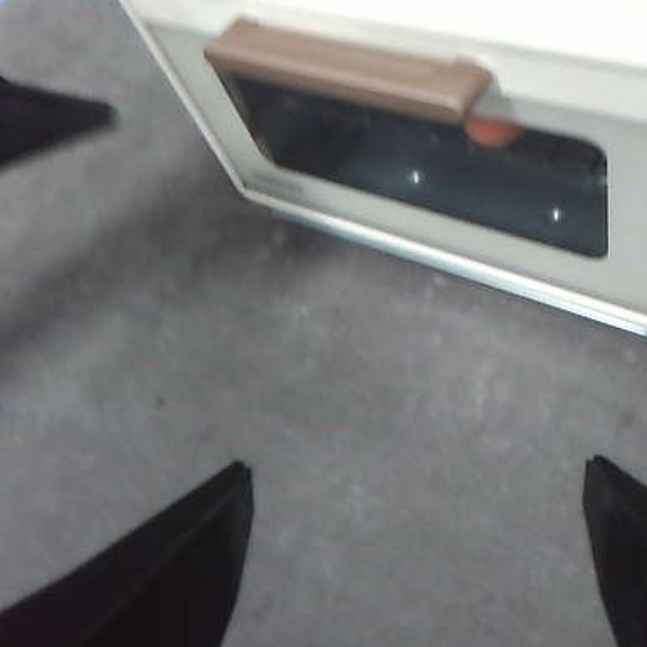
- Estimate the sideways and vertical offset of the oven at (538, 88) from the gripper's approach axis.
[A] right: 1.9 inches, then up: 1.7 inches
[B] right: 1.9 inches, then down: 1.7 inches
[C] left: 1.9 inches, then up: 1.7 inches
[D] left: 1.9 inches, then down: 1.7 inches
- [A] right: 1.9 inches, then up: 1.7 inches
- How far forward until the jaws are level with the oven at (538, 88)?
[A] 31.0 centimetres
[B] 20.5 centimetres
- [B] 20.5 centimetres
